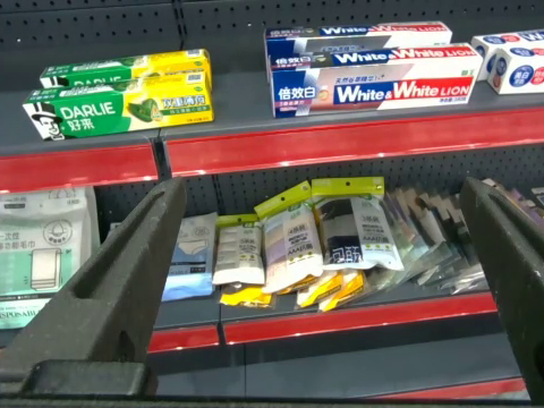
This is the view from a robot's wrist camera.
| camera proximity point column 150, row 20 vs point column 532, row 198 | point column 150, row 20 |
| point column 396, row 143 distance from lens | 0.407 meters |
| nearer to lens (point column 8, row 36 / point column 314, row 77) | point column 314, row 77 |
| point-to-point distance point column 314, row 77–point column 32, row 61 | 0.447 meters |
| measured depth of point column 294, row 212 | 0.744 meters |
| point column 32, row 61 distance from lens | 0.569 meters |
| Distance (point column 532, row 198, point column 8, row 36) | 1.084 meters |
